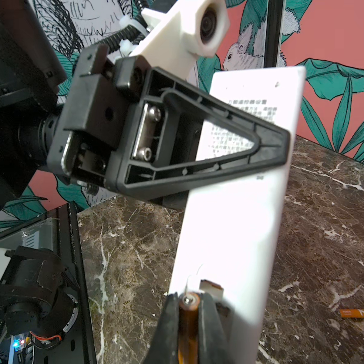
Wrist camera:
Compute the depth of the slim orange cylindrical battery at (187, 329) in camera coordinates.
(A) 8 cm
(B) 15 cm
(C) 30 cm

A

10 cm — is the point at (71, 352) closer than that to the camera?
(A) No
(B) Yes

A

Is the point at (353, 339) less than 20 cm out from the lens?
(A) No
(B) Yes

A

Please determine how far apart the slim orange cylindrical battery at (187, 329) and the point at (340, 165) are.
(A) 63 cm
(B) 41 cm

A

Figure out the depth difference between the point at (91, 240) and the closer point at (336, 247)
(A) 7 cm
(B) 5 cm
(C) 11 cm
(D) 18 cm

C

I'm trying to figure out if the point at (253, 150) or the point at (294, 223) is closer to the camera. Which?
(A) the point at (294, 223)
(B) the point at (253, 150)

B

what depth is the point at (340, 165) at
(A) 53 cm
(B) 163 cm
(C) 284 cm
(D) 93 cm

A

